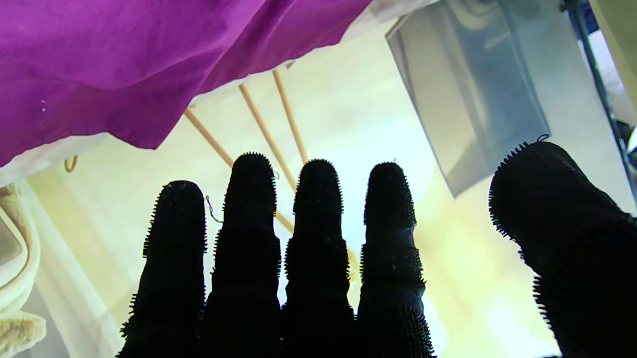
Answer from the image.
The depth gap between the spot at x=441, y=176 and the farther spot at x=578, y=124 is 0.17m.
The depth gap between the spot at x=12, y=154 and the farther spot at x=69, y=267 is 0.14m.
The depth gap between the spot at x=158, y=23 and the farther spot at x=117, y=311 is 0.22m.
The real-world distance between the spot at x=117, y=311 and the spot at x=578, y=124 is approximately 1.10m.
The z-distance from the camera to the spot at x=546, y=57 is 0.82m.
